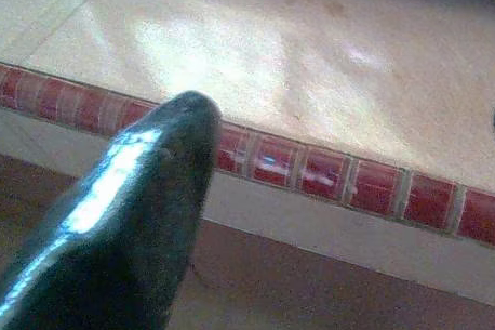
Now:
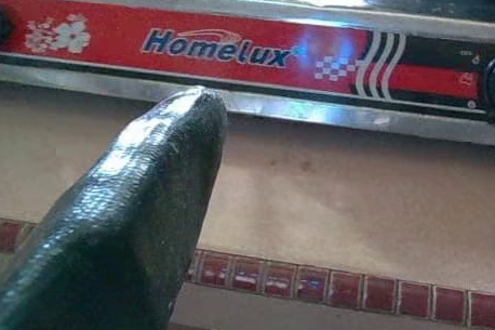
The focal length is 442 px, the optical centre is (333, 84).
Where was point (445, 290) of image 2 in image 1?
out of view
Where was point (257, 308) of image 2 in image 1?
[245, 196]
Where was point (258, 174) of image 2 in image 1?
[266, 14]
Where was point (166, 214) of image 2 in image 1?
on the gripper
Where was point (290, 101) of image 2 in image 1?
out of view
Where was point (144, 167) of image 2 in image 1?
on the gripper
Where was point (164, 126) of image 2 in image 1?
on the gripper
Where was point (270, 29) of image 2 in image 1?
out of view
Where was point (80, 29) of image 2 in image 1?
out of view
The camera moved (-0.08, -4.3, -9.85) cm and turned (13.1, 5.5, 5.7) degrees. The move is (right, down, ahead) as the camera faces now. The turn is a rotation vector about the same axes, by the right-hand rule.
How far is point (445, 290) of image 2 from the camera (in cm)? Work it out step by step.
Same point in image 1: out of view, so can't triangulate
Depth ≈ 24.1 cm
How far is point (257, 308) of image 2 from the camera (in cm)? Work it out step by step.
Same point in image 1: (245, 196)
Lens distortion: small
With the camera's turn undone = (245, 196) rotated by (-13.1, -5.5, -5.7) degrees = (208, 329)
Shift in x = 208 - 257 = -49 px
Pixels from centre = 208 - 333 = -125 px
Depth = (focal length · move right - pixels from centre · move ahead) / shift = (442 · (-0.08) - (-125) · (-9.85)) / (-49) = (-35.36 - 1231.25) / (-49) = -1266.61 / (-49) = 25.8 cm
